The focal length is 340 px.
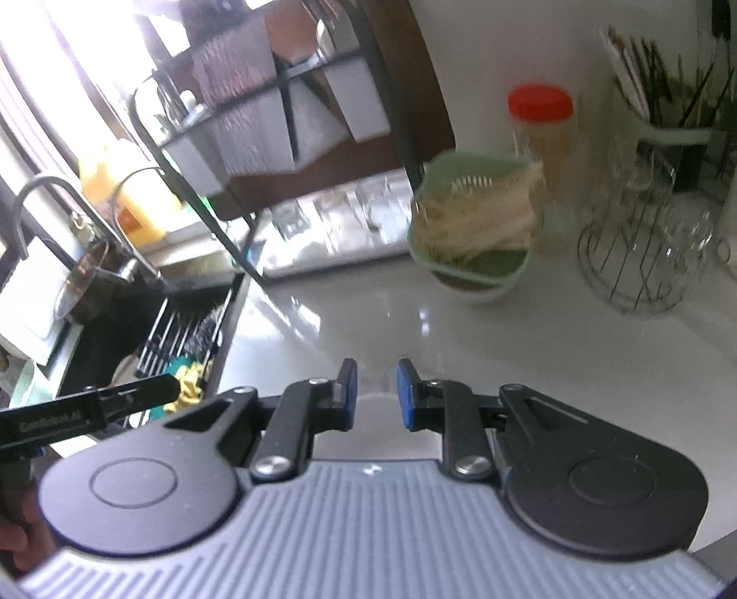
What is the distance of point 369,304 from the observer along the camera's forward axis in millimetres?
454

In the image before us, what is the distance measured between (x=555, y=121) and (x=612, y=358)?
294mm

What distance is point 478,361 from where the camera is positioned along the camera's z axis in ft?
1.18

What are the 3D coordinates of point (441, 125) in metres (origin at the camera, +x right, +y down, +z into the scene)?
(0.089, -0.208, 0.408)

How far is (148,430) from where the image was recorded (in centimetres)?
5.6

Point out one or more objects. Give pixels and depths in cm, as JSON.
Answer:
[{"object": "sink", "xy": [108, 331], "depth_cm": 76.8}]

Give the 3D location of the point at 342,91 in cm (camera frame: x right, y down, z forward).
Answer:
(-3.2, -19.3, 30.3)

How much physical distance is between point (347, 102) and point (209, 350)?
44.3cm

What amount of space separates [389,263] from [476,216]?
189 millimetres

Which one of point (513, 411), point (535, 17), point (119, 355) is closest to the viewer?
point (513, 411)

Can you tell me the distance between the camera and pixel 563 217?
0.38m

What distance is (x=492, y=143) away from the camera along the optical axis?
0.46 meters

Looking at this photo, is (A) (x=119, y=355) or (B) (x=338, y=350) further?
(A) (x=119, y=355)

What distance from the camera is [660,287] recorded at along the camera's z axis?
31.4cm

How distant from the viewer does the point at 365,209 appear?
50.1cm

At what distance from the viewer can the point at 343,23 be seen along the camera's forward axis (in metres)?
0.26

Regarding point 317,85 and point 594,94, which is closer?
point 317,85

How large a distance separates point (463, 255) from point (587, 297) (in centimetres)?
17.3
